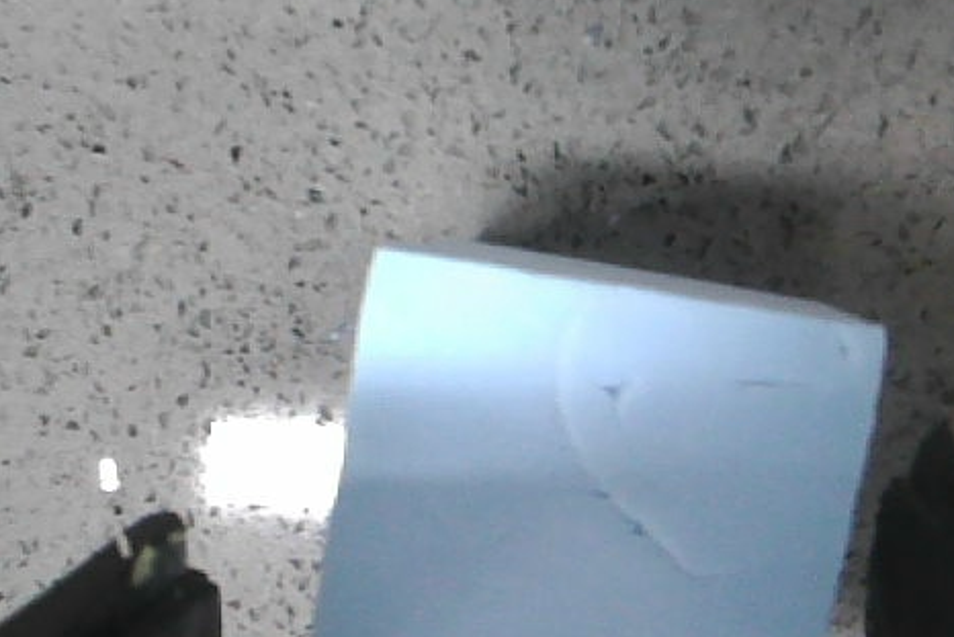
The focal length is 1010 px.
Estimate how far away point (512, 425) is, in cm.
11.8
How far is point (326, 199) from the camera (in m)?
0.18
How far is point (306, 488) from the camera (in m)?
0.18
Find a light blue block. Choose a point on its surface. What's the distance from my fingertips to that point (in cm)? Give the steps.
Where the fingertips would meet: pixel (541, 580), depth ≈ 11.7 cm
Light blue block: pixel (606, 459), depth ≈ 11.7 cm
Ahead = object depth − fingertip depth = 11.7 − 11.7 = 0.0 cm
Right of the fingertips ≈ 0.8 cm
Down from the fingertips ≈ -1.4 cm
Distance = √(ahead² + right² + down²) = √(0.0² + 0.8² + (-1.4)²) = 1.6 cm
